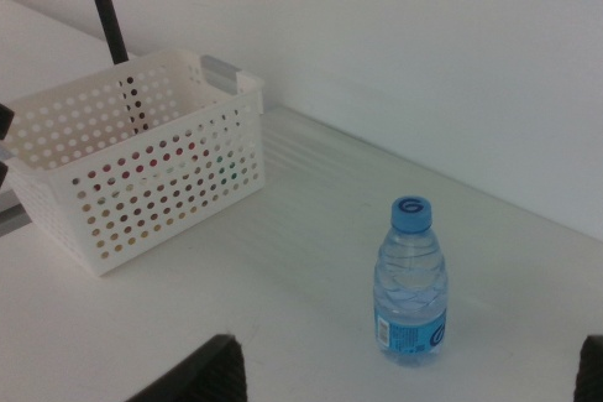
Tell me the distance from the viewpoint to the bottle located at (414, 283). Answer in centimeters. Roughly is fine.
About 45 cm
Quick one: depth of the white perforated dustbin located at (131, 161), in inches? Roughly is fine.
About 22 in
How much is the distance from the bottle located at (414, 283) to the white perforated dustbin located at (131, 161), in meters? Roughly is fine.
About 0.31 m
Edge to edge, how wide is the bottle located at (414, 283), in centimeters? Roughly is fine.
About 6 cm
